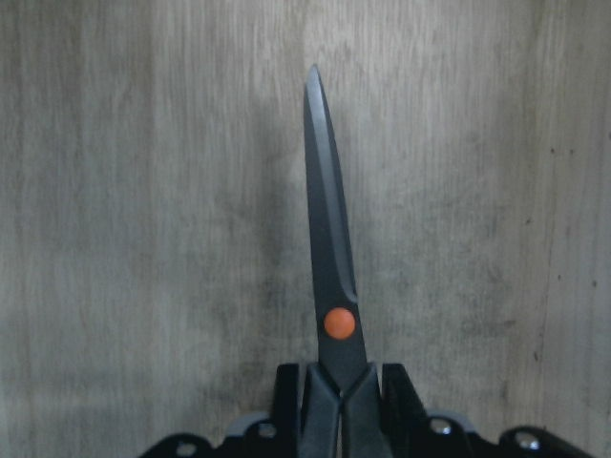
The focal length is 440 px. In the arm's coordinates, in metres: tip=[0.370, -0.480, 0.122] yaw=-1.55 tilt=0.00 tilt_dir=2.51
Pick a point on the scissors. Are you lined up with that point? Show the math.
Scissors: at (353, 417)
Spot straight below the gripper: (340, 390)
Offset right in the image ≈ 0.002 m
Offset up in the image ≈ 0.003 m
Image right, in the arm's axes = (cos(yaw), sin(yaw)) = (cos(-1.55), sin(-1.55)) = (0.021, -1.000)
Image up, in the arm's axes = (-sin(yaw), cos(yaw)) = (1.000, 0.021)
Move = offset right * image right + offset up * image up = 0.002 * (0.021, -1.000) + 0.003 * (1.000, 0.021) = (0.003, -0.002) m
Goal = tip + move = (0.370, -0.480) + (0.003, -0.002) = (0.373, -0.482) m
Distance to move = sqrt(0.003^2 + (-0.002)^2) = 0.004 m
Lined up (within 0.02 m)? 0.004 < 0.02, so yes
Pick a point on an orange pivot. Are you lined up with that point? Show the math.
Orange pivot: at (340, 323)
Spot straight below the gripper: (340, 390)
Offset right in the image ≈ -0.001 m
Offset up in the image ≈ 0.030 m
Image right, in the arm's axes = (cos(yaw), sin(yaw)) = (cos(-1.55), sin(-1.55)) = (0.021, -1.000)
Image up, in the arm's axes = (-sin(yaw), cos(yaw)) = (1.000, 0.021)
Move = offset right * image right + offset up * image up = -0.001 * (0.021, -1.000) + 0.030 * (1.000, 0.021) = (0.030, 0.002) m
Goal = tip + move = (0.370, -0.480) + (0.030, 0.002) = (0.400, -0.478) m
Distance to move = sqrt(0.030^2 + 0.002^2) = 0.030 m
Lined up (within 0.02 m)? 0.030 >= 0.02, so no
